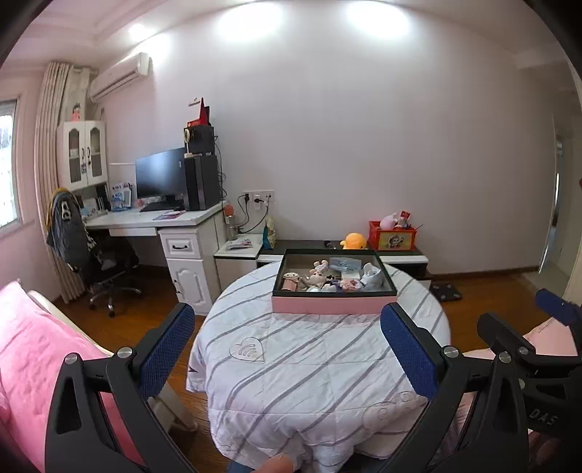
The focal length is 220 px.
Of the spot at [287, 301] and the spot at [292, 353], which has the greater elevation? The one that's higher is the spot at [287, 301].
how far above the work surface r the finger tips To bring its tips level with the work surface, the hand must descend 9.8 inches.
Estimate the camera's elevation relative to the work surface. The camera is 13.0 inches above the work surface.
